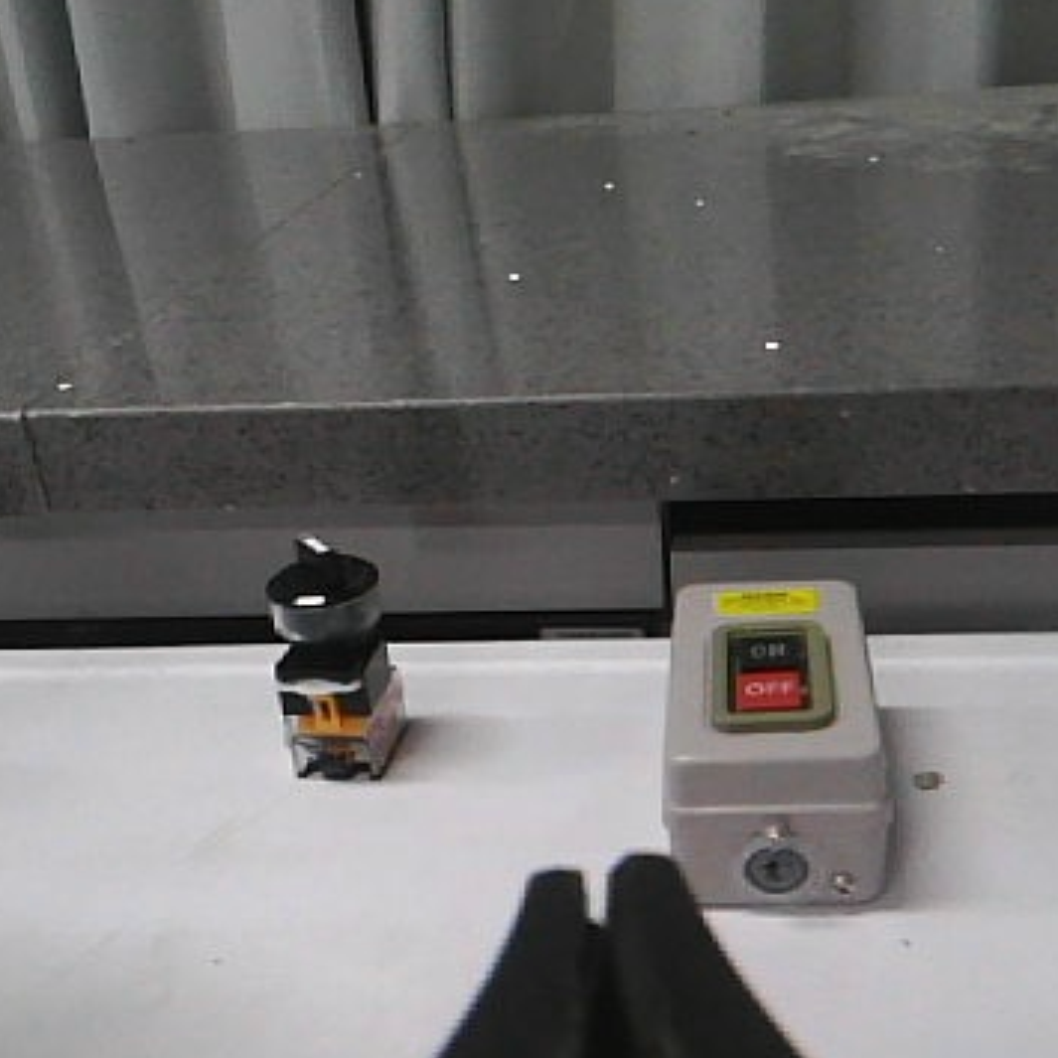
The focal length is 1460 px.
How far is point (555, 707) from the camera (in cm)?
49.8
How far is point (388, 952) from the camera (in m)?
0.39
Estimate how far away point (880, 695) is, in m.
0.49
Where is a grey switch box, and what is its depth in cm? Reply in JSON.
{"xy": [773, 740], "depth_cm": 37.9}
